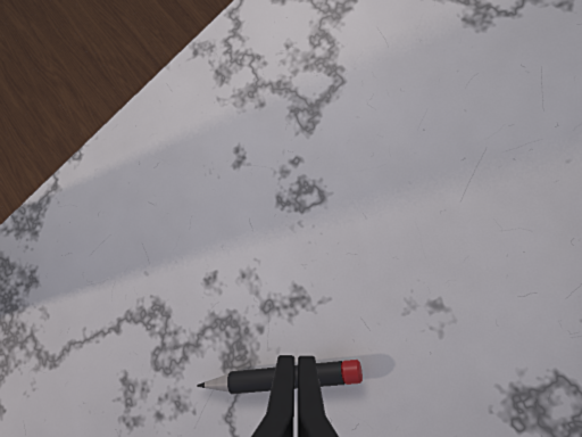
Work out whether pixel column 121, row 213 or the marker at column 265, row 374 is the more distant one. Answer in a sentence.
Pixel column 121, row 213 is deeper.
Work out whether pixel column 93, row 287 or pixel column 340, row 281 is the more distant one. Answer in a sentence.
Pixel column 93, row 287 is deeper.
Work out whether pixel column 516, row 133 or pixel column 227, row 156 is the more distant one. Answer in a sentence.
Pixel column 227, row 156 is deeper.
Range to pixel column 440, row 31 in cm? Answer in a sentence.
It's 23.8 cm away.
